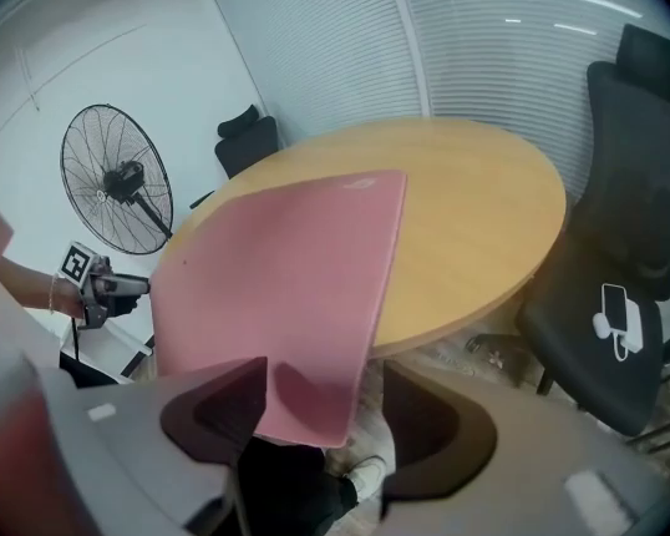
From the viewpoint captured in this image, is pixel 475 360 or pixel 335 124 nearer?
pixel 475 360

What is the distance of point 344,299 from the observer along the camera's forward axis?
126 millimetres

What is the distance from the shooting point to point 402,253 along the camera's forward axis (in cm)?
15.6

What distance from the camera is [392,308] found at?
0.125 metres

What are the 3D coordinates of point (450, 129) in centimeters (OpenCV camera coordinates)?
(32.0, -37.9, 40.2)

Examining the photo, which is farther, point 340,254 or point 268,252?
point 268,252

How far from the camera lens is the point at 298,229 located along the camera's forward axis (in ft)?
0.655

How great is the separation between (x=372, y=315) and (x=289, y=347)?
0.189 ft

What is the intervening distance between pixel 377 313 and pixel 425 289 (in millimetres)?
39

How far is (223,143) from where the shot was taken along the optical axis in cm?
113.7

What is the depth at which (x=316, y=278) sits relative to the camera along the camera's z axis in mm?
133

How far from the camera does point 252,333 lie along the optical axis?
0.121 metres

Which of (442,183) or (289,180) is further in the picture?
(289,180)

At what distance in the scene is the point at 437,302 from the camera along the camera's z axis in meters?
0.119

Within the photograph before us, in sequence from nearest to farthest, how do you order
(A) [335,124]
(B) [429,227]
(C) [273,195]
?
(B) [429,227] < (C) [273,195] < (A) [335,124]

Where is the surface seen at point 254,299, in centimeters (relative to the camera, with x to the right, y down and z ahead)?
(-7.1, 2.8, 15.6)

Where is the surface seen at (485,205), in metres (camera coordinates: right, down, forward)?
(0.166, -0.069, 0.171)

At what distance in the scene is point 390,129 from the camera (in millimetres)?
525

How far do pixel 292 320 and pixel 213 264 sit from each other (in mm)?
162

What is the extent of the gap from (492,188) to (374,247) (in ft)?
0.602

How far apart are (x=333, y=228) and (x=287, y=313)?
9.1 cm

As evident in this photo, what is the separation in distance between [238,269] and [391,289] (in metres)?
0.152

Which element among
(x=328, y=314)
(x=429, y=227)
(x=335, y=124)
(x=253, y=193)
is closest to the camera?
(x=328, y=314)
